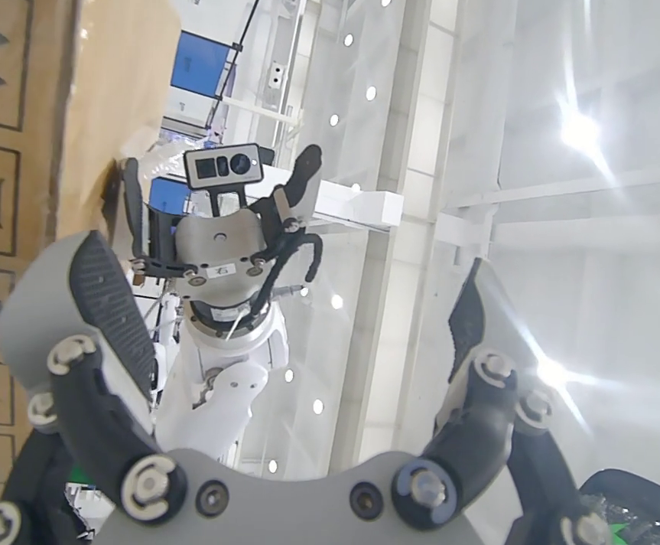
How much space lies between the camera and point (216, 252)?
231mm

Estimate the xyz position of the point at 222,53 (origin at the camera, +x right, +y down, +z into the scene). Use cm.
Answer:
(-112.3, -231.4, 355.1)

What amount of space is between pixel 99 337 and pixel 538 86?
5408 millimetres

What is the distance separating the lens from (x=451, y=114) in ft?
17.52

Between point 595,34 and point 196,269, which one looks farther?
point 595,34

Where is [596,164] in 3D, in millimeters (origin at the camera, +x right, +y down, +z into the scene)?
(2739, -1116, 3878)

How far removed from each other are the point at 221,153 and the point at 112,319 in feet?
0.78

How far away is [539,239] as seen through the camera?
171.77 inches

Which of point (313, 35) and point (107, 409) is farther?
point (313, 35)

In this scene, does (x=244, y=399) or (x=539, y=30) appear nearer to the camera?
(x=244, y=399)

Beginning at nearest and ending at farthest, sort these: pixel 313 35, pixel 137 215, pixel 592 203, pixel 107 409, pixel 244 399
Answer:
pixel 107 409 → pixel 137 215 → pixel 244 399 → pixel 592 203 → pixel 313 35

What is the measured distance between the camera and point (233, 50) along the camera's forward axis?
3.50 m

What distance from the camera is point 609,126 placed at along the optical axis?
375.2 cm

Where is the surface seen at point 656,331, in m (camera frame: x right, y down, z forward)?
(2.941, 0.539, 3.482)

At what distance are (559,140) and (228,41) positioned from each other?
3.75 m

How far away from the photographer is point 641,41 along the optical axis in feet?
11.28

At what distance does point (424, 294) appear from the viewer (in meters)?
5.84

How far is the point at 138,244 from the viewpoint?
0.638ft

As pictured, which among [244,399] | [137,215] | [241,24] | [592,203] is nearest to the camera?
[137,215]

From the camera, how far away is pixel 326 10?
6.12 metres

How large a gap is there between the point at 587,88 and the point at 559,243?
66.12 inches

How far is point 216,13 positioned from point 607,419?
535.3 cm

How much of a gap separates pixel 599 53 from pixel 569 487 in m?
5.16
